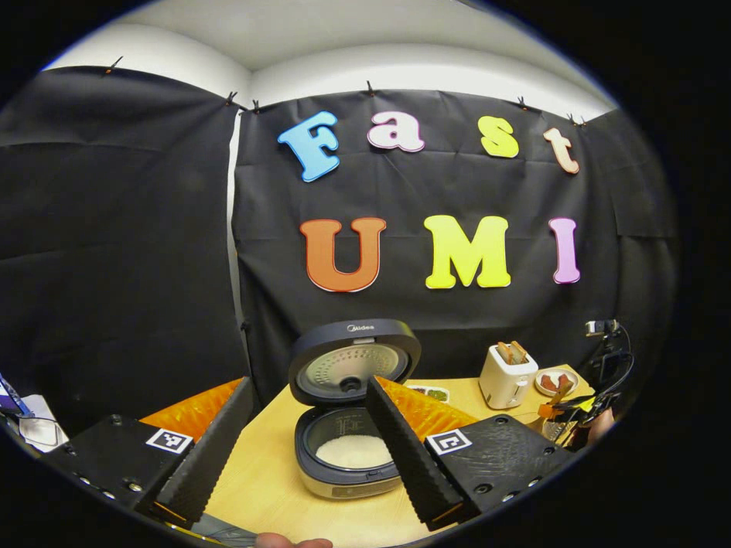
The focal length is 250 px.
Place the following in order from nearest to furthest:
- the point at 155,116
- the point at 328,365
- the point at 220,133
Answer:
the point at 328,365, the point at 155,116, the point at 220,133

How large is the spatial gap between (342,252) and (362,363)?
0.600 metres

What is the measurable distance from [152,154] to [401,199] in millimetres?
940

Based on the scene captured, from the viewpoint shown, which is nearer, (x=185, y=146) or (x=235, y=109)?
(x=185, y=146)

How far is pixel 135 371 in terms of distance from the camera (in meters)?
0.453

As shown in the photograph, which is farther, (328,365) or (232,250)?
(232,250)

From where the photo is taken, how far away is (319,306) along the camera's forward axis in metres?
0.912

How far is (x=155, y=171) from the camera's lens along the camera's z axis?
526mm

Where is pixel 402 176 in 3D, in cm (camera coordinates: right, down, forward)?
(15.9, -42.8, 89.3)

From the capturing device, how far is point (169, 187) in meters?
0.596

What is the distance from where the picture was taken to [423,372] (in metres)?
0.898

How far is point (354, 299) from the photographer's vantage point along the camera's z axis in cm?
91.1

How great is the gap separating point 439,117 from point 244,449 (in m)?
1.483

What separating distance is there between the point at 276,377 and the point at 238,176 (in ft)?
3.348

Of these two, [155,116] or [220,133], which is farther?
[220,133]

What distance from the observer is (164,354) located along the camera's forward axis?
0.569 meters

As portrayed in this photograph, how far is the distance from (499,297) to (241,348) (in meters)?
1.081

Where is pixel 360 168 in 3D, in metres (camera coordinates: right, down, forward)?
(-0.006, -0.474, 0.896)

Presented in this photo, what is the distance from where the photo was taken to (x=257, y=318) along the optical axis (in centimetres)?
93.4

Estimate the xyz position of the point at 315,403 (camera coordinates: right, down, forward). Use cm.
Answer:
(-7.9, 26.8, 38.6)

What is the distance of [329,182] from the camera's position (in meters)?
0.907

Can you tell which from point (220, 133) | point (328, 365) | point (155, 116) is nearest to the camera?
point (328, 365)

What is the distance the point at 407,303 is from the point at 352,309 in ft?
0.680
